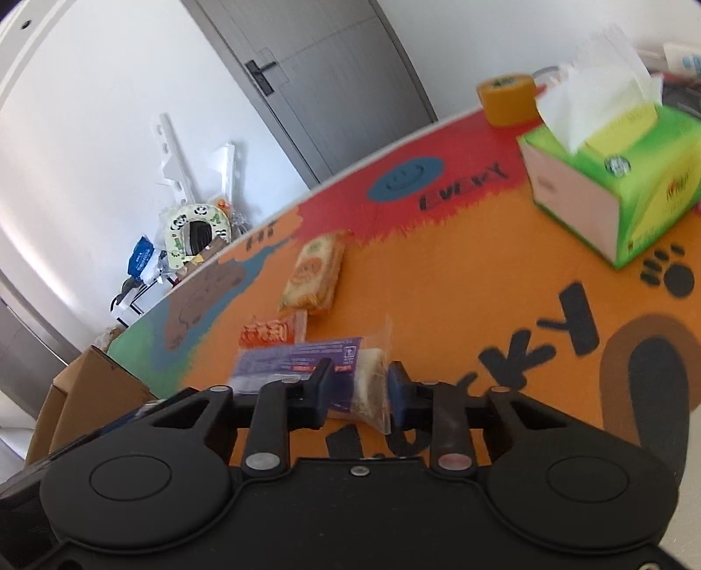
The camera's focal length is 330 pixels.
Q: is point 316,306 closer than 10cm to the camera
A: no
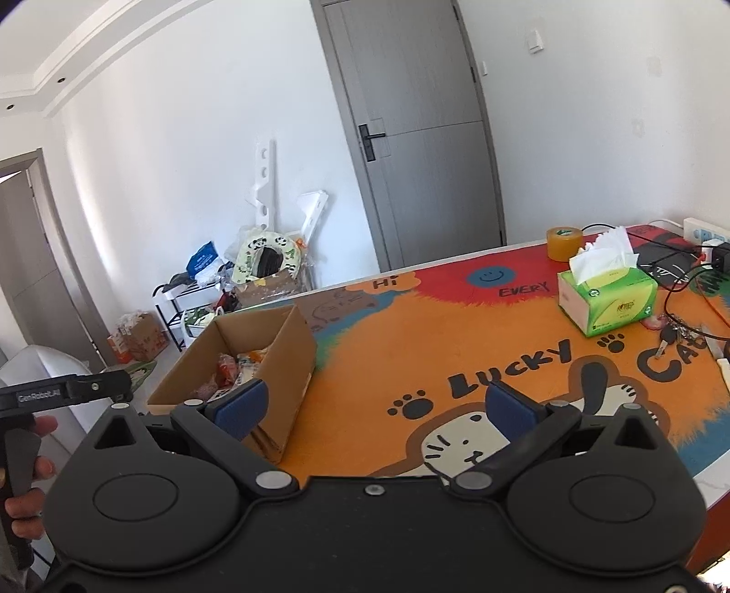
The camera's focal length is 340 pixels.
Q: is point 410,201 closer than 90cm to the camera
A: no
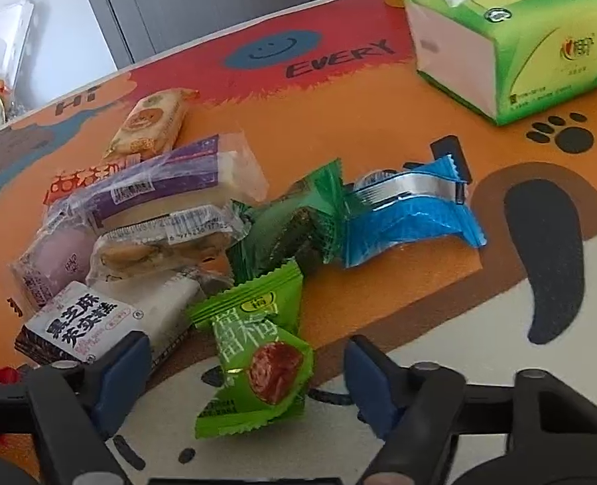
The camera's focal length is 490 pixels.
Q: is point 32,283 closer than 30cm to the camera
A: yes
